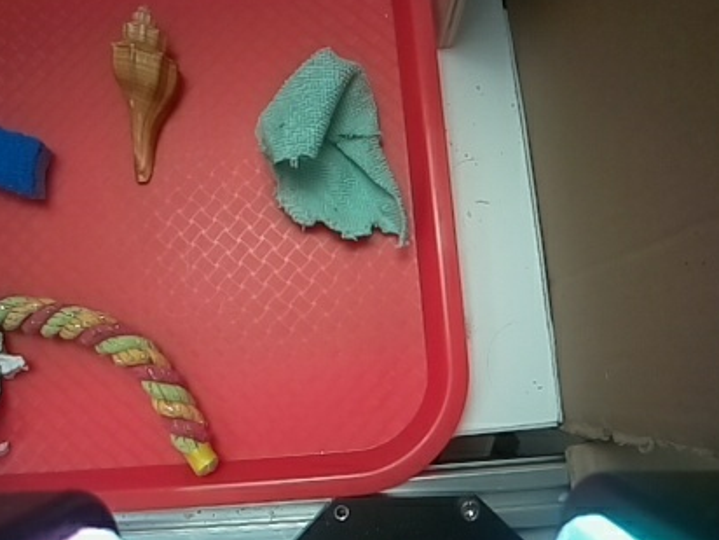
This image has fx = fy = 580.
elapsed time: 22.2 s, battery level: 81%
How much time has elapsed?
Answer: 22.2 s
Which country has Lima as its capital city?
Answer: Lima is the capital of Peru.
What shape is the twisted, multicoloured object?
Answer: It is a curved, rope-like arc with a spiral twist.
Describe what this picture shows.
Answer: A red tray seen from above holds a brown spiral shell, a crumpled green cloth, a twisted multicoloured rope-like object and part of a blue object, with a white surface and brown cardboard to the right.
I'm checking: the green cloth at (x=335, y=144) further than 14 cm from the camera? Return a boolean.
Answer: True
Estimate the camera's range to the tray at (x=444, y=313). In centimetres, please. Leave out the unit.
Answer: 29.9
